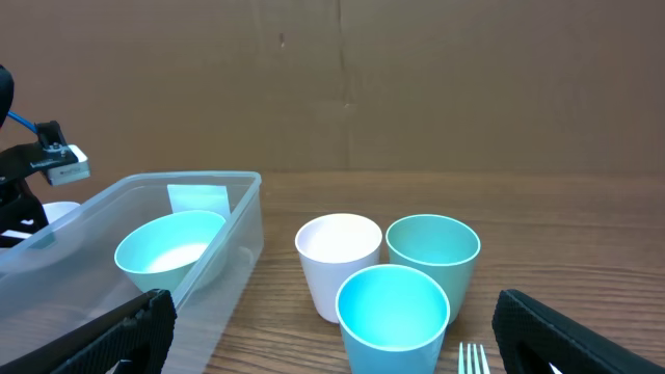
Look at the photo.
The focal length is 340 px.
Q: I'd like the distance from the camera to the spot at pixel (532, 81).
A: It's roughly 51.4 centimetres from the lens.
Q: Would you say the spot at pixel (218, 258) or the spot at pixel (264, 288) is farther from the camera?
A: The spot at pixel (264, 288) is more distant.
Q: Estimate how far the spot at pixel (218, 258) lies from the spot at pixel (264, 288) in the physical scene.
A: I get 10.0 centimetres.
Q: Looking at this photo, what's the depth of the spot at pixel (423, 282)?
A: Its depth is about 24.6 centimetres.
